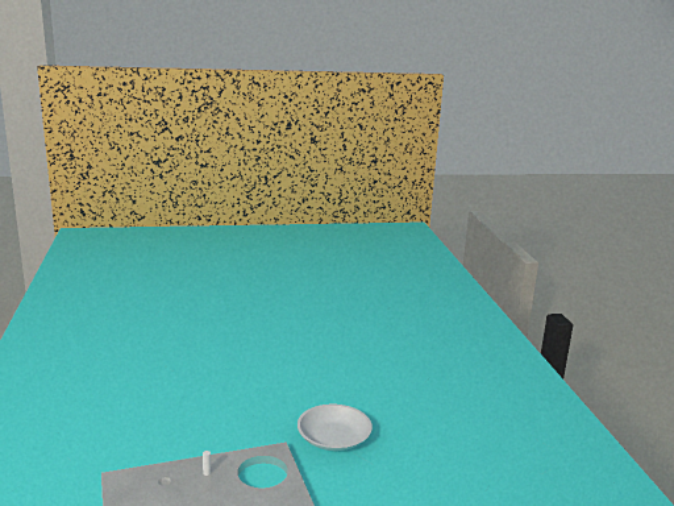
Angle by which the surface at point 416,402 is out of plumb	90 deg
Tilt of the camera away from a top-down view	69 deg
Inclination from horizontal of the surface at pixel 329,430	0 deg
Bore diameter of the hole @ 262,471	49mm
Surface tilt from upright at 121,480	90 deg
